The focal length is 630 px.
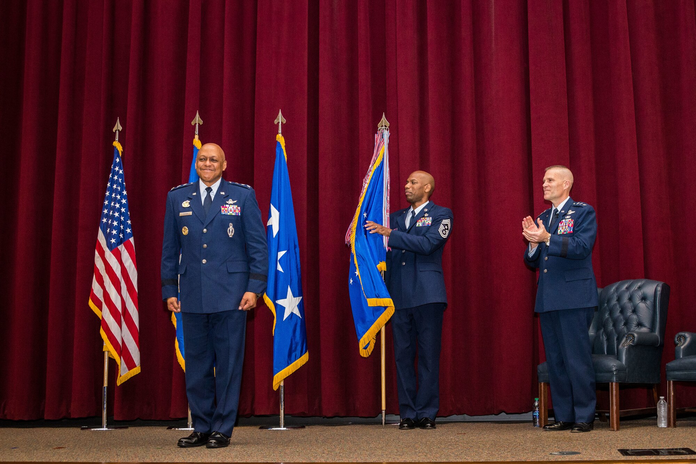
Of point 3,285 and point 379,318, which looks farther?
point 3,285

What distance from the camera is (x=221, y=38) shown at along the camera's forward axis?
552 centimetres

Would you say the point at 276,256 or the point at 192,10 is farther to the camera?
the point at 192,10

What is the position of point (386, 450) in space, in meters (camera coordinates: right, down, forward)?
(0.19, 1.09, 3.17)

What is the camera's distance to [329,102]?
205 inches

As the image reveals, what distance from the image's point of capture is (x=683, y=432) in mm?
3676

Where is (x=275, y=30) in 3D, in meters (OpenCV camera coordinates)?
(-0.61, -1.70, 5.35)

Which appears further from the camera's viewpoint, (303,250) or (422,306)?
(303,250)

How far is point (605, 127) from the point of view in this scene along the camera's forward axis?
16.7ft

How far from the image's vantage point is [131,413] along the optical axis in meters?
5.04

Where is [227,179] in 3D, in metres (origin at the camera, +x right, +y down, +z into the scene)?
(-1.00, -0.44, 5.26)

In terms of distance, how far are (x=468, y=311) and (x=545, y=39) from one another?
226 centimetres

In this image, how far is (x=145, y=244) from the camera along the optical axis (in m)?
5.27

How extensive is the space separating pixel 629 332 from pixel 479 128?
2.01m

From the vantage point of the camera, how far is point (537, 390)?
4793 millimetres

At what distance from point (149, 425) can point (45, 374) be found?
103 cm

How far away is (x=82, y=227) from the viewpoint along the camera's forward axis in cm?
525

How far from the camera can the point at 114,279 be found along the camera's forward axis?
15.6 feet

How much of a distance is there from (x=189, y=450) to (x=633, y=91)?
426 cm

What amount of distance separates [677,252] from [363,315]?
8.24 feet

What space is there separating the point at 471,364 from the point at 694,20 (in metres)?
3.27
